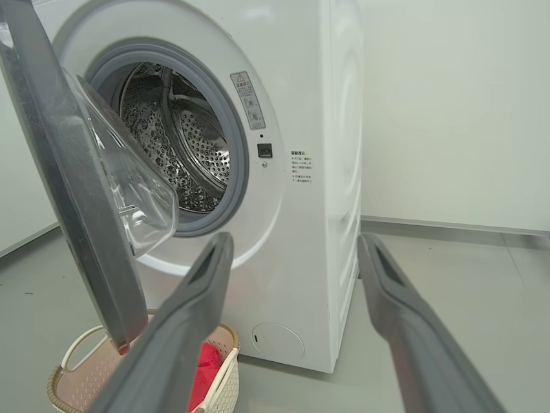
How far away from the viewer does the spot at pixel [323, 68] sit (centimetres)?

Approximately 39.2 cm

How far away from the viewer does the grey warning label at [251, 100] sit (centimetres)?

Approximately 45.2 cm

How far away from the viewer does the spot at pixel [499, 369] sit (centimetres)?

Approximately 57.0 cm

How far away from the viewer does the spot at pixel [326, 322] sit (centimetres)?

Approximately 53.1 cm

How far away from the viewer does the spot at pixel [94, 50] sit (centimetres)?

Approximately 50.3 cm

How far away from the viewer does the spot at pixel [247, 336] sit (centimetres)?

Approximately 60.7 cm

